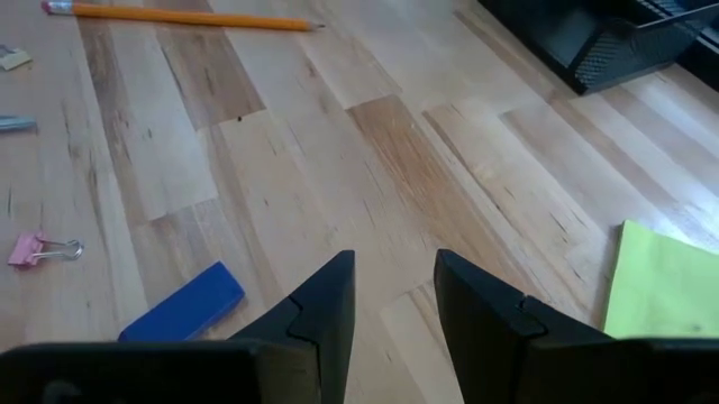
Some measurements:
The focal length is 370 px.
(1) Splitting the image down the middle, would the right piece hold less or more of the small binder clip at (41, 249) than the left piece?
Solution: less
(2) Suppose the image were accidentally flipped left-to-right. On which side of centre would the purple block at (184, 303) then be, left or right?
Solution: right
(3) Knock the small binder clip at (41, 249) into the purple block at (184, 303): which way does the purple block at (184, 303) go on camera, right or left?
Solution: right
